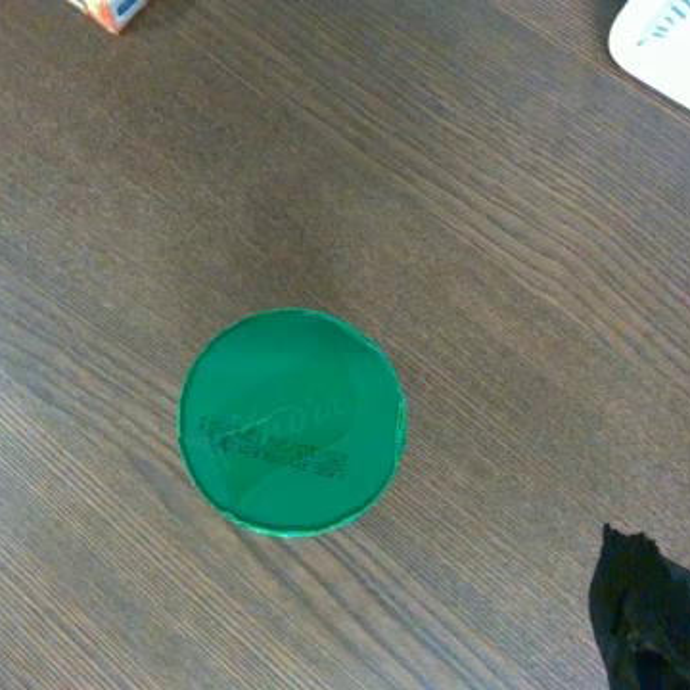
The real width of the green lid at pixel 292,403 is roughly 0.065m.
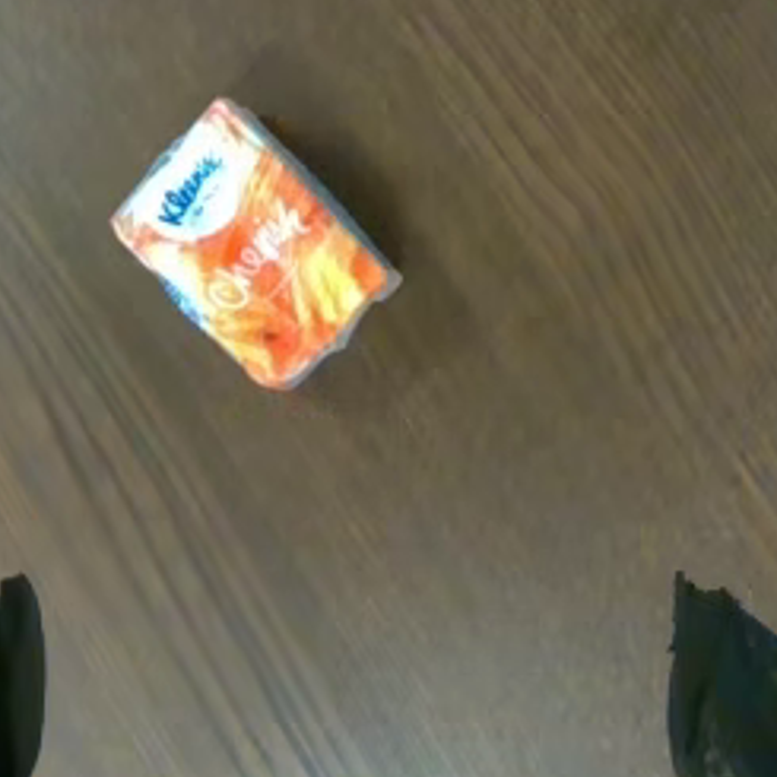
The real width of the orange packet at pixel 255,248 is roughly 0.077m.
